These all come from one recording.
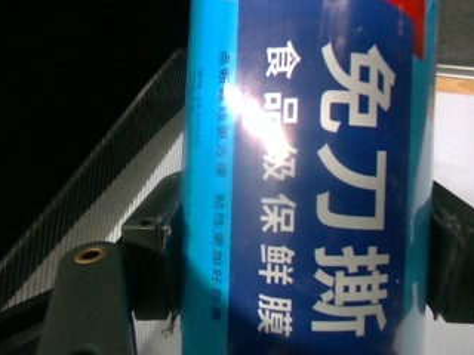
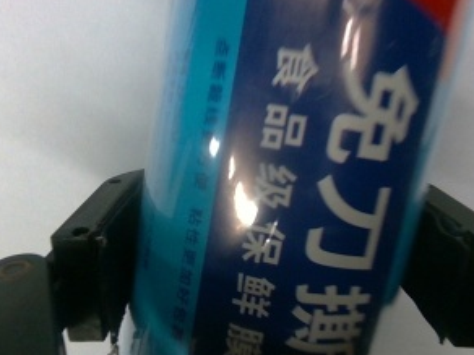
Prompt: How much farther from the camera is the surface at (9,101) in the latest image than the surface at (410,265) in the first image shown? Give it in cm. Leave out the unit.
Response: 5.5

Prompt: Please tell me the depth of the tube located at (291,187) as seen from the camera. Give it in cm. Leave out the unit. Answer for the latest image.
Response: 4.9

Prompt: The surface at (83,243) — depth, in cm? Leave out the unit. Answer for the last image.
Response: 6.3

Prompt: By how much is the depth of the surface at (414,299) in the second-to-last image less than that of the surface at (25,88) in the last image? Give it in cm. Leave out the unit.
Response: 5.3

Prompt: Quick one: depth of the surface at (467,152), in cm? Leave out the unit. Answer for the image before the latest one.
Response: 28.1

